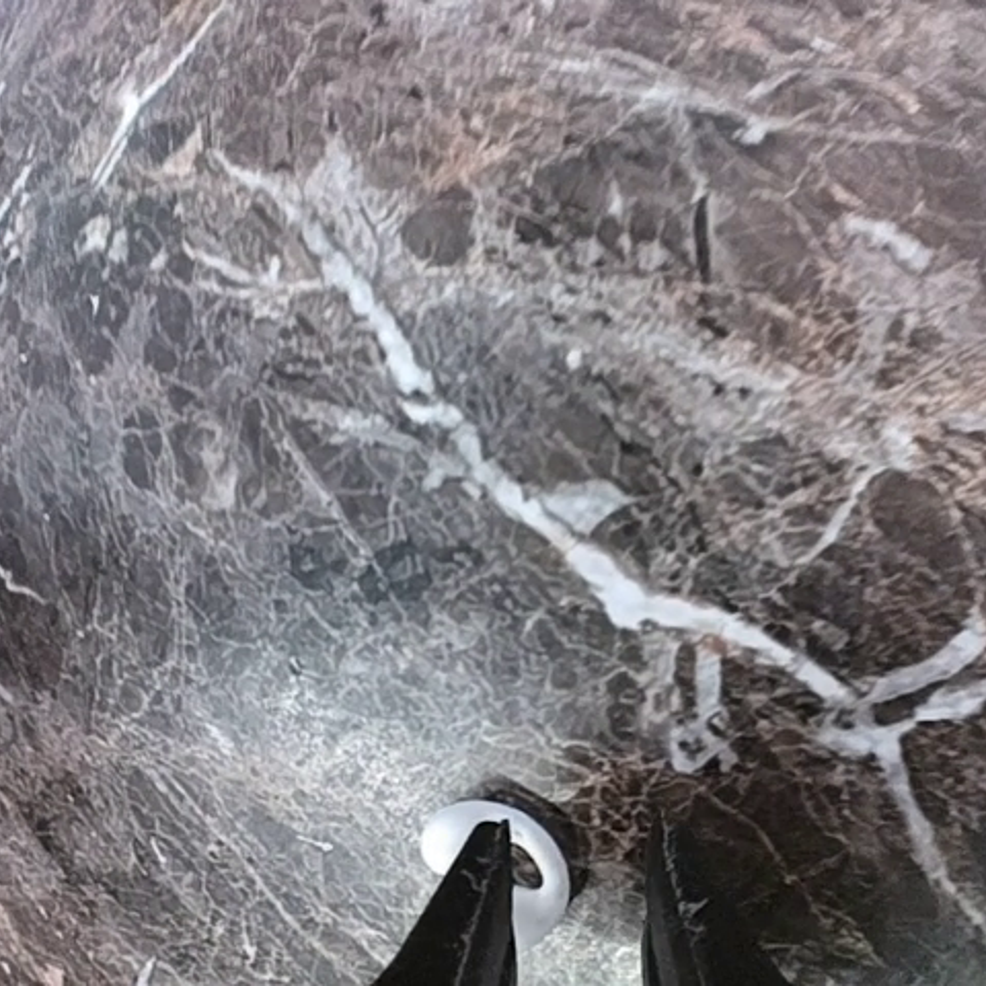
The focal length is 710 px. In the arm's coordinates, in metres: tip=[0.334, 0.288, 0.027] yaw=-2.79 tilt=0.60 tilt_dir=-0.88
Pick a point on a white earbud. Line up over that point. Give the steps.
White earbud: pixel (539, 908)
Going straight down, the gripper lands at: (599, 819)
Offset right in the picture: about -0.010 m
Offset up in the picture: about -0.019 m
Picture right, in the arm's axes = (cos(yaw), sin(yaw)) = (cos(-2.79), sin(-2.79)) = (-0.939, -0.344)
Picture up, in the arm's axes = (-sin(yaw), cos(yaw)) = (0.344, -0.939)
Move = offset right * picture right + offset up * picture up = -0.010 * (-0.939, -0.344) + (-0.019) * (0.344, -0.939) = (0.003, 0.021) m
New position = tip + move = (0.334, 0.288) + (0.003, 0.021) = (0.337, 0.309) m
Length of the move = sqrt(0.003^2 + 0.021^2) = 0.021 m
Lined up before the move (within 0.02 m)? 0.021 >= 0.02, so no
